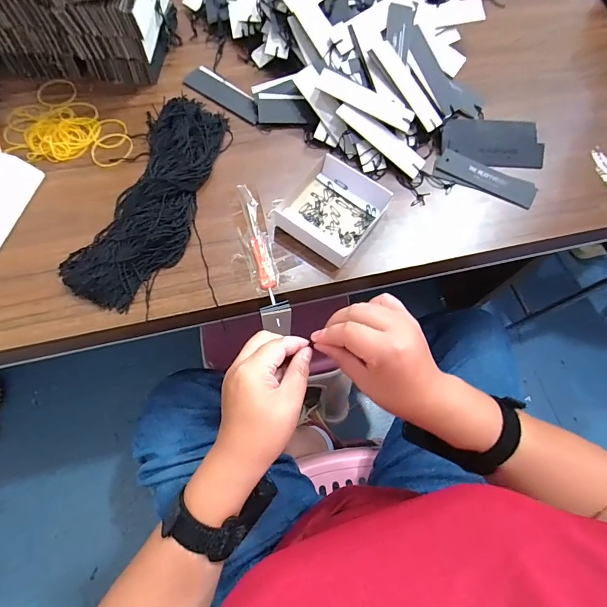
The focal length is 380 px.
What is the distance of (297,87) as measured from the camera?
0.482 metres

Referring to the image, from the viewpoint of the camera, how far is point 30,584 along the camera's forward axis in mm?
932

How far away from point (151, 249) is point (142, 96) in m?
0.253

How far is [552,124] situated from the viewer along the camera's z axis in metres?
0.509

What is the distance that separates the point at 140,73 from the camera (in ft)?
1.655

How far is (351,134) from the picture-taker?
467 millimetres

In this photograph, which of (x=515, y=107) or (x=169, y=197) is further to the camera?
(x=515, y=107)

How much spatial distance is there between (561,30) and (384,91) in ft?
1.184

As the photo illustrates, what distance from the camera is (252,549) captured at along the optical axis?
45.1cm

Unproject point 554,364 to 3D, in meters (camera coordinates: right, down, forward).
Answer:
(0.781, 0.189, 1.169)

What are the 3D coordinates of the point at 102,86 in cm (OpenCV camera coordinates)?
(-27.7, -29.9, 51.7)

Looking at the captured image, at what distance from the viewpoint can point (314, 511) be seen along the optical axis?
45.6 cm

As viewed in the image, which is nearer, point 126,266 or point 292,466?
point 126,266

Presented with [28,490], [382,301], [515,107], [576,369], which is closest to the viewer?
[382,301]

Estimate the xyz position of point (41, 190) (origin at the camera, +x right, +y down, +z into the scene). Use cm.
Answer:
(-30.7, -13.3, 43.9)

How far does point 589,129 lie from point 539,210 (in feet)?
0.559

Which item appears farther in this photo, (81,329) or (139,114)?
(139,114)

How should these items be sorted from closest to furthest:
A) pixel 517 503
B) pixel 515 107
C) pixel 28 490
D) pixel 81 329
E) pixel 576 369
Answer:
pixel 517 503 → pixel 81 329 → pixel 515 107 → pixel 28 490 → pixel 576 369

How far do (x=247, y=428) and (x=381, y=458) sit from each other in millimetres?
353

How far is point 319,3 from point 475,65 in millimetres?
234

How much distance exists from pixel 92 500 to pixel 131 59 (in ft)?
3.380

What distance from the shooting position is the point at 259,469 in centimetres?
30.2

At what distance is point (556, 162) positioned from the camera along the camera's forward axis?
0.491m
